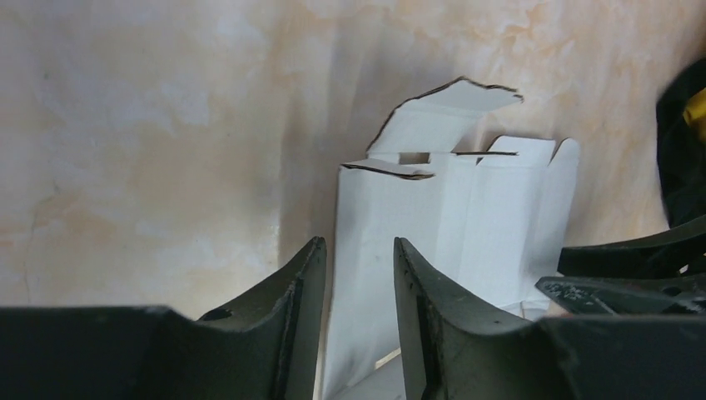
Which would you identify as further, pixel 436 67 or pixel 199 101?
pixel 436 67

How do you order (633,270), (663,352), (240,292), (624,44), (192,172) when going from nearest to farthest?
1. (663,352)
2. (192,172)
3. (240,292)
4. (633,270)
5. (624,44)

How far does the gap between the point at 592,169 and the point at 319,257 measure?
302mm

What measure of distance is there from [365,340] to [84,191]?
151mm

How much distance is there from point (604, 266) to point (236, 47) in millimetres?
299

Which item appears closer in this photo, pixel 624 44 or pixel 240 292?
pixel 240 292

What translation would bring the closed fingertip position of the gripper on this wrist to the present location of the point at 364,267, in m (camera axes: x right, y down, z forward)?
(0.003, 0.018, 0.049)

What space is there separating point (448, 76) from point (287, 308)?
0.174 meters

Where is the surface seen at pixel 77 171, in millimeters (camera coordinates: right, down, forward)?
(-101, -10, 128)

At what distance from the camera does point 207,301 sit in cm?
16.4

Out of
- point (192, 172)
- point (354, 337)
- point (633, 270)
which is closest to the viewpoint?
point (192, 172)

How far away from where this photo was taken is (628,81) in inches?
12.44

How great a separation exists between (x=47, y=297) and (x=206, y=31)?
11.6 cm

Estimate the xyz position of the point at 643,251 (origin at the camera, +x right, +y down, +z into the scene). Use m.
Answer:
(0.210, 0.038, 0.263)

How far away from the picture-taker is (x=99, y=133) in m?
0.129

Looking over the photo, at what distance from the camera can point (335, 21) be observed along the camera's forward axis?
6.50 inches

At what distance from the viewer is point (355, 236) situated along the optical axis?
18.9cm

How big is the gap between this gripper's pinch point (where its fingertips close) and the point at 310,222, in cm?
4.2

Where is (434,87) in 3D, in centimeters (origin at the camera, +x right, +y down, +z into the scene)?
(4.3, -6.4, 20.4)

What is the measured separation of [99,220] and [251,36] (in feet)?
0.307

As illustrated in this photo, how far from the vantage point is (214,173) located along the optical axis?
153 millimetres

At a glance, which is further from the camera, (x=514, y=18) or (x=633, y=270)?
(x=633, y=270)

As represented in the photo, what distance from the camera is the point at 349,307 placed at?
193 millimetres

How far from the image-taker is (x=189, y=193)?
0.150 meters

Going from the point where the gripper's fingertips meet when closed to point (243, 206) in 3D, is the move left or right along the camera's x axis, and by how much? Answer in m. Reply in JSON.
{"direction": "left", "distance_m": 0.052}

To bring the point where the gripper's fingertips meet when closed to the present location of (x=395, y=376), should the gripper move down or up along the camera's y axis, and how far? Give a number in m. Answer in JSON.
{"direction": "down", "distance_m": 0.086}

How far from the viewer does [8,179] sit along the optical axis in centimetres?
11.9
